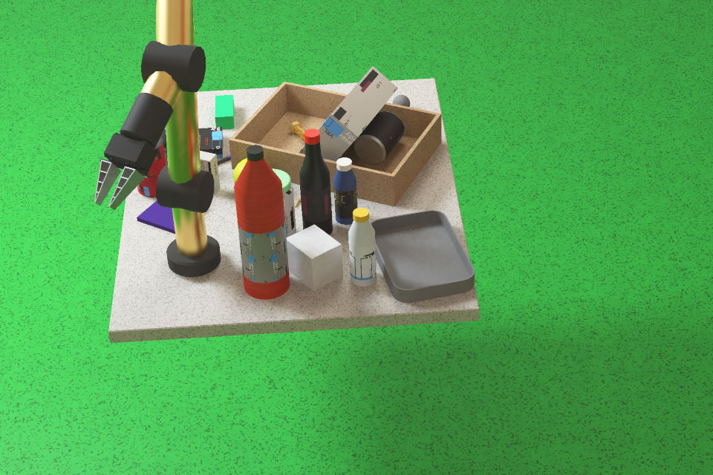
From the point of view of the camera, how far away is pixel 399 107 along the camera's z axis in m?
3.15

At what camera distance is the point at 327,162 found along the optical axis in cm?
298.4

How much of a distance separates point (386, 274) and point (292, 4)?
2677 mm

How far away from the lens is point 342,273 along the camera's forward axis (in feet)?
9.15

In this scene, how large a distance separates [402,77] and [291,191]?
6.756 feet

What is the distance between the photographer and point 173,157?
2.69m

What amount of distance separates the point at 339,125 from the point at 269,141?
11.32 inches

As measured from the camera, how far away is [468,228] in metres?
4.11

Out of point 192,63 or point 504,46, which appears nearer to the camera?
point 192,63

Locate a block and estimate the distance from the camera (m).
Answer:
(225, 111), 3.236 m

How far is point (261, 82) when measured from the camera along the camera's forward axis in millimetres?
4813

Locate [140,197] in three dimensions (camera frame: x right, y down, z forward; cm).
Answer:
(-45.2, -8.3, 303.3)

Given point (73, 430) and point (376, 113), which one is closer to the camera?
point (376, 113)

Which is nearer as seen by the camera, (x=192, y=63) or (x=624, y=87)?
(x=192, y=63)

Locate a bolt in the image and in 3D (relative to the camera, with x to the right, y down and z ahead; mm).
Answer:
(297,130), at (-130, -236, 3186)

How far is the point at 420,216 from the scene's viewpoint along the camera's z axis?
290.9 cm

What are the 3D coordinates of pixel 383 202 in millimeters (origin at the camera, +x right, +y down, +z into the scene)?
(56, -71, 2982)

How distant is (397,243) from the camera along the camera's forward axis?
2.87 metres

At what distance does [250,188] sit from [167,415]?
1103 mm
